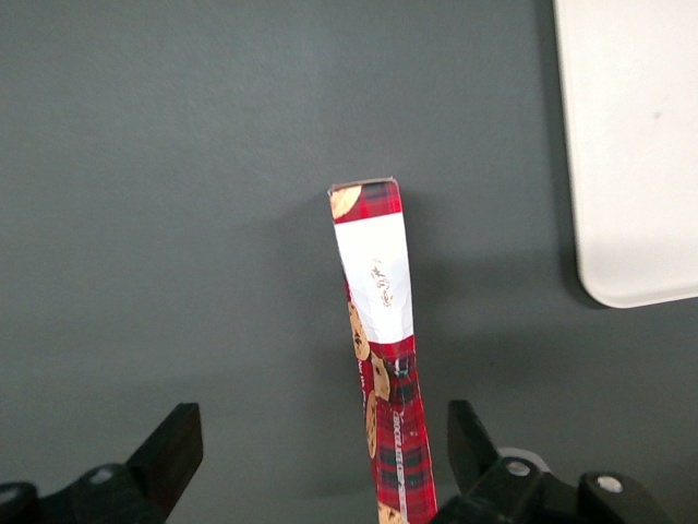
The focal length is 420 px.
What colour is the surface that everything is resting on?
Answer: The surface is dark grey.
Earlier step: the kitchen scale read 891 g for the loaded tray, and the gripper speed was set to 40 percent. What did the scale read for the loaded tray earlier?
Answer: 891 g
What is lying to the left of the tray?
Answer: A long, narrow box with pictures of cookies on it is to the left of the tray.
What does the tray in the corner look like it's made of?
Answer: It looks like it's made of smooth plastic.
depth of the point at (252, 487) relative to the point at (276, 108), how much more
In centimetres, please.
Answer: 5.9 centimetres
